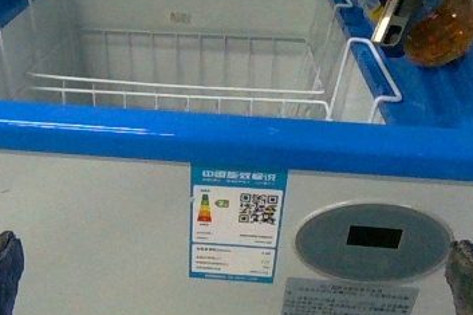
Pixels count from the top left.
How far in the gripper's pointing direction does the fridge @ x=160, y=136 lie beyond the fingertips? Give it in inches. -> Around 8.7in
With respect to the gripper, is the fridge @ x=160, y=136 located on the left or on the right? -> Left
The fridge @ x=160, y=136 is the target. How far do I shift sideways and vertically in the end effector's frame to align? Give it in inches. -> Left 1.0in; down 3.9in
